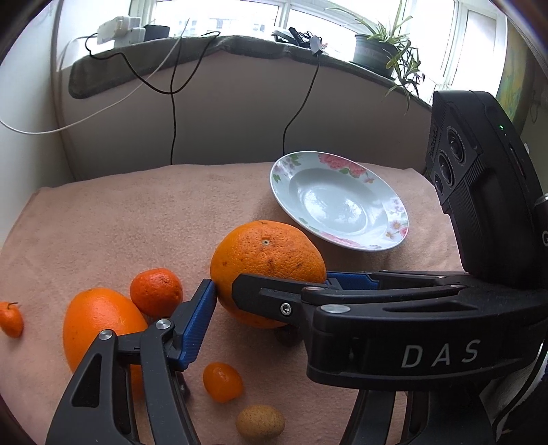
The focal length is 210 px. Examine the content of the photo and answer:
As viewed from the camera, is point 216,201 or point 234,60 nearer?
point 216,201

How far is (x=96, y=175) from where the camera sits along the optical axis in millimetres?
338

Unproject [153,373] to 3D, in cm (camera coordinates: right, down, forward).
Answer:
(-3.5, 4.4, 4.5)

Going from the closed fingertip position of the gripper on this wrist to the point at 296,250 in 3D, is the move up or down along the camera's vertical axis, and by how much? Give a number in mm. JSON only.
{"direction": "up", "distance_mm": 22}

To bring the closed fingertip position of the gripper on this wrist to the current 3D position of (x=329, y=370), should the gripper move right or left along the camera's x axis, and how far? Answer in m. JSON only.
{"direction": "right", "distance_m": 0.016}

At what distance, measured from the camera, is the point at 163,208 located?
8.17 inches

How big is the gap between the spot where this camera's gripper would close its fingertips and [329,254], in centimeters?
9.7

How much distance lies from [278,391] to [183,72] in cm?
44.0

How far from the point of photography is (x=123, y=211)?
0.196 metres

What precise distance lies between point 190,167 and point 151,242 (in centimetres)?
13.2

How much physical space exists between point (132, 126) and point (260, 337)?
40.7cm

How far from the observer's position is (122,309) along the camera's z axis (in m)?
0.093

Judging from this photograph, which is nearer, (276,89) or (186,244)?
(186,244)

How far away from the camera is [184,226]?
19.8cm

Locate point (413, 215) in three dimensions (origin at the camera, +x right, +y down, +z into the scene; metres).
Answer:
(0.237, -0.021, 0.289)

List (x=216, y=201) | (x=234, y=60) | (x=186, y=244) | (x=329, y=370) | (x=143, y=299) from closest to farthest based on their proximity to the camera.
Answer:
(x=329, y=370)
(x=143, y=299)
(x=186, y=244)
(x=216, y=201)
(x=234, y=60)

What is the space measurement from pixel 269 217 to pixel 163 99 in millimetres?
296

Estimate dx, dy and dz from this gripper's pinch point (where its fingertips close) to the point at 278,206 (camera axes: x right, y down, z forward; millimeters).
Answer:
(10, -59, 110)

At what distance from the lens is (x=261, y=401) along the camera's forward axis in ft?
0.344

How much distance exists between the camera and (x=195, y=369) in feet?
0.374

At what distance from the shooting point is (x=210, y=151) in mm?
401

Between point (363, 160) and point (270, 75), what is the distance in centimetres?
37.3

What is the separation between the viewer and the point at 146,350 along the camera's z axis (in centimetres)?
5.5

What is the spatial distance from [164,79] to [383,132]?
0.564m

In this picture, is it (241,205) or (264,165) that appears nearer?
(241,205)

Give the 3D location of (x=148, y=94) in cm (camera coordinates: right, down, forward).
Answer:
(-21.6, -23.7, 27.3)

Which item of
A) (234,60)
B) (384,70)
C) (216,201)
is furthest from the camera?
(384,70)
